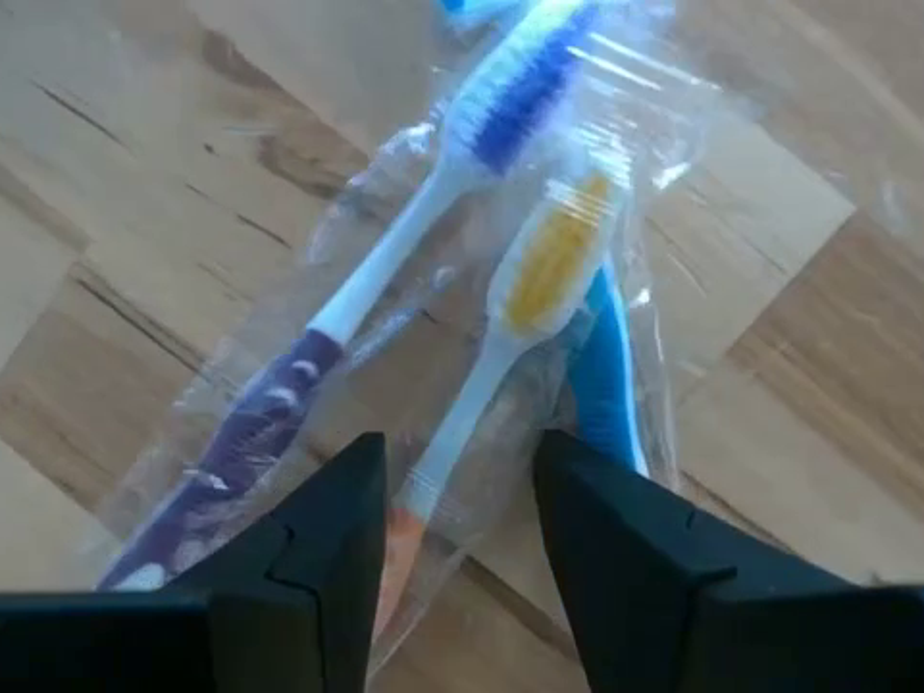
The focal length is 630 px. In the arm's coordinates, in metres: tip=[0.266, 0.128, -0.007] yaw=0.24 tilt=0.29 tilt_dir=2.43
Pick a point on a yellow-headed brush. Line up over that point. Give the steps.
Yellow-headed brush: pixel (541, 260)
Where the gripper would land: (470, 448)
Error right in the picture ≈ 0.011 m
Error up in the picture ≈ 0.033 m
Picture right, in the arm's axes = (cos(yaw), sin(yaw)) = (cos(0.24), sin(0.24)) = (0.971, 0.238)
Picture up, in the arm's axes = (-sin(yaw), cos(yaw)) = (-0.238, 0.971)
Move = error right · picture right + error up · picture up = 0.011 · (0.971, 0.238) + 0.033 · (-0.238, 0.971) = (0.003, 0.035) m
New position = tip + move = (0.266, 0.128) + (0.003, 0.035) = (0.269, 0.163) m
Length of the move = √(0.003² + 0.035²) = 0.035 m
Lined up already (within 0.02 m)? 0.035 ≥ 0.02, so no
